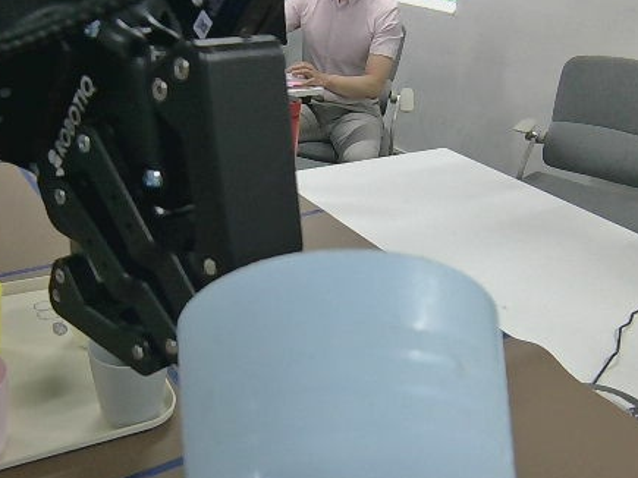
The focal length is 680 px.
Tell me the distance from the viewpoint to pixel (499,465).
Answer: 12.8 centimetres.
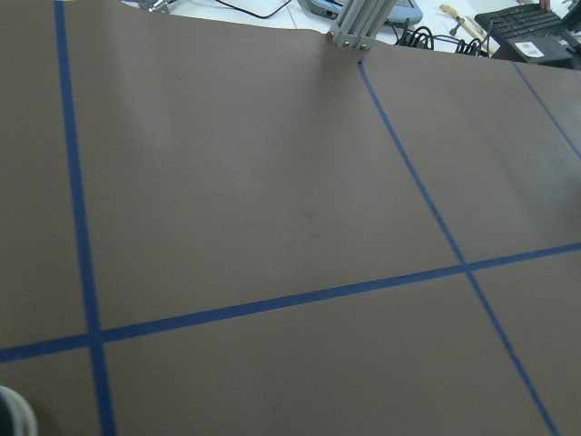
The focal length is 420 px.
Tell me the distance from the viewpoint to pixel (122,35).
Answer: 49.2 centimetres.
